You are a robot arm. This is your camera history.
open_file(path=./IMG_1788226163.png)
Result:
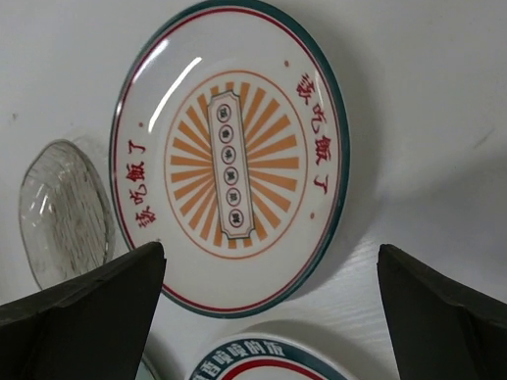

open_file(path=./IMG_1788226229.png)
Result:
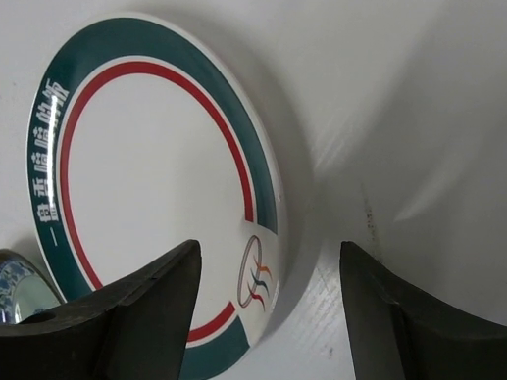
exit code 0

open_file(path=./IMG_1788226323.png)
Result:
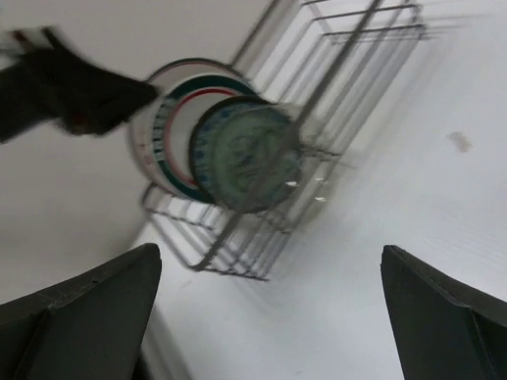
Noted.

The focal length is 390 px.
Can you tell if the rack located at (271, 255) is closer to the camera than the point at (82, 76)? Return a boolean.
false
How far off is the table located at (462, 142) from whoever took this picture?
35.7cm
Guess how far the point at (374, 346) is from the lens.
31.9cm
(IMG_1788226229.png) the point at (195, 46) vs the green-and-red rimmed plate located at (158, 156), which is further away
the green-and-red rimmed plate located at (158, 156)
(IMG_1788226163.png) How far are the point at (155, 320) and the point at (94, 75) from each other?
22.2cm
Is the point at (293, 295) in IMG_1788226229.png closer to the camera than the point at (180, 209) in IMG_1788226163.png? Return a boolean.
true
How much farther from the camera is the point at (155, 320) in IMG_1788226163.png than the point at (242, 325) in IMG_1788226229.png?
15.0cm
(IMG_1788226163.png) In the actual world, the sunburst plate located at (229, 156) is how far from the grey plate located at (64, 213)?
22.1cm
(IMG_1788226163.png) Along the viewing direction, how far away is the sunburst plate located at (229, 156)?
26.2cm
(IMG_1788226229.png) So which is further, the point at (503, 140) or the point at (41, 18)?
the point at (41, 18)
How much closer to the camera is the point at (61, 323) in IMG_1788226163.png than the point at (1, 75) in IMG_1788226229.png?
18.4cm
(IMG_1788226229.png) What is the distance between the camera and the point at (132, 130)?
19.7cm
